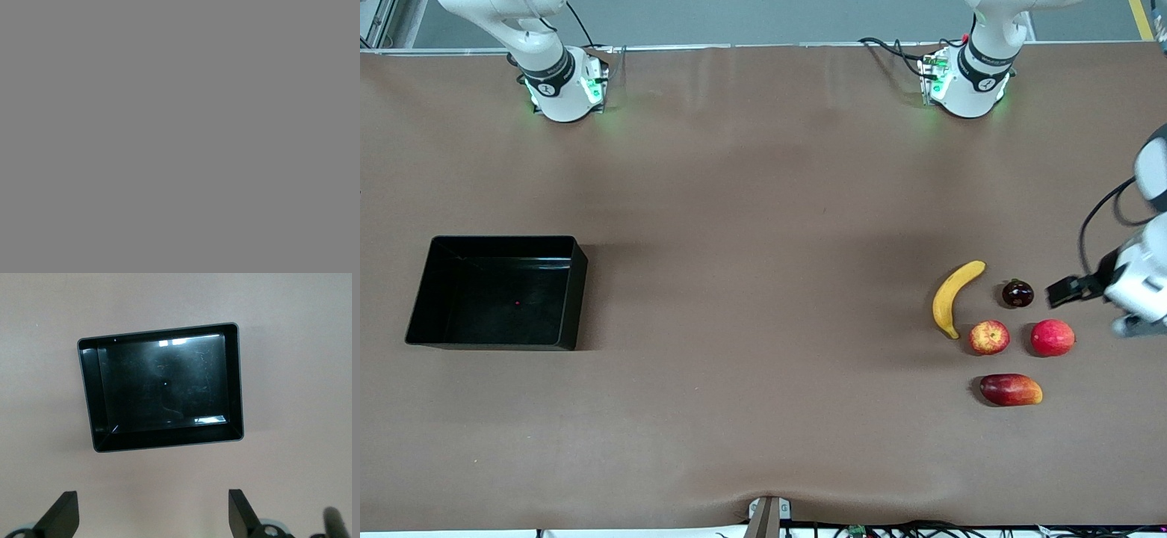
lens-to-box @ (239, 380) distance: 53 centimeters
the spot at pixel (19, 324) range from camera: 59 centimeters
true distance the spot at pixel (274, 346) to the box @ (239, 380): 14 centimeters
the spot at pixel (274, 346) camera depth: 59 centimeters
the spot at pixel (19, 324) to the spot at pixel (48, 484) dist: 41 centimeters
